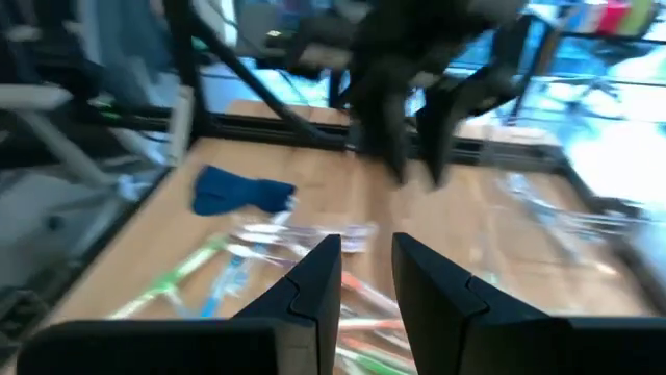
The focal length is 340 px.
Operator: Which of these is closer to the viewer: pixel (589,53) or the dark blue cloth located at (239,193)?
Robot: The dark blue cloth located at (239,193).
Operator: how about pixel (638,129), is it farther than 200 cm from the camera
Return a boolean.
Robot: True
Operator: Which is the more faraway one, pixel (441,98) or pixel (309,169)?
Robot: Pixel (309,169).
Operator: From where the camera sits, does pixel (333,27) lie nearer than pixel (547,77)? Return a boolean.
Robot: True
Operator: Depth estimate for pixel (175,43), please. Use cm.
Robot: 57.2 cm.
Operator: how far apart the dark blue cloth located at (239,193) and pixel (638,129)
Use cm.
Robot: 341.1 cm.
